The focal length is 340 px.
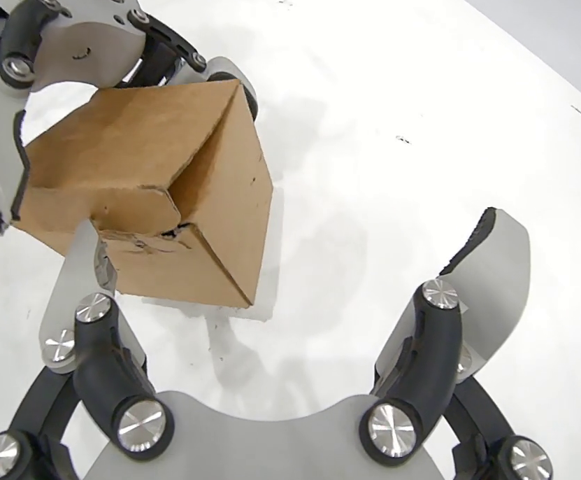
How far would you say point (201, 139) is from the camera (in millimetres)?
116

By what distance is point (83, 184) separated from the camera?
0.11 meters

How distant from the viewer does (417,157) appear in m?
0.24

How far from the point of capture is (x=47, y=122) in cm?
26.0

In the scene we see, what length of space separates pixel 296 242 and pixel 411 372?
6.36 inches

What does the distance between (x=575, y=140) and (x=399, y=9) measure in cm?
18.4

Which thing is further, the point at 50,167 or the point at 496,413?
the point at 50,167

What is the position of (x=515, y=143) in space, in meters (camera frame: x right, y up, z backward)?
(0.166, 0.070, -0.246)

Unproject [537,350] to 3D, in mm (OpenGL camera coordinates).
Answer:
(146, -67, -208)

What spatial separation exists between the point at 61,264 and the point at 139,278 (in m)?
0.11

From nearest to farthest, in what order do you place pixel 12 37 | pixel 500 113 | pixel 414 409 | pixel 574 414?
pixel 414 409
pixel 12 37
pixel 574 414
pixel 500 113

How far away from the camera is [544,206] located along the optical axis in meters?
0.23

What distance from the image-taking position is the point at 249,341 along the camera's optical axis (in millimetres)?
213

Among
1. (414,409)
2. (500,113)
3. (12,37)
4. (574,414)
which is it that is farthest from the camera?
(500,113)

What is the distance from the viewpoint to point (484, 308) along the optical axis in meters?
0.08

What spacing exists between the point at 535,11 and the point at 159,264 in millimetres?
1698

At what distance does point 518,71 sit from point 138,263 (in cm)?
31.8

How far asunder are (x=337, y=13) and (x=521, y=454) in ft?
1.07

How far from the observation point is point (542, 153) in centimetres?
24.3

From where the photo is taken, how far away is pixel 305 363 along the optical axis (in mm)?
209

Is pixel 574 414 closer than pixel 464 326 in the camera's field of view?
No

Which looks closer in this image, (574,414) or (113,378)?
(113,378)

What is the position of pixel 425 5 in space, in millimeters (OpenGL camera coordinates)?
(122, 214, -286)
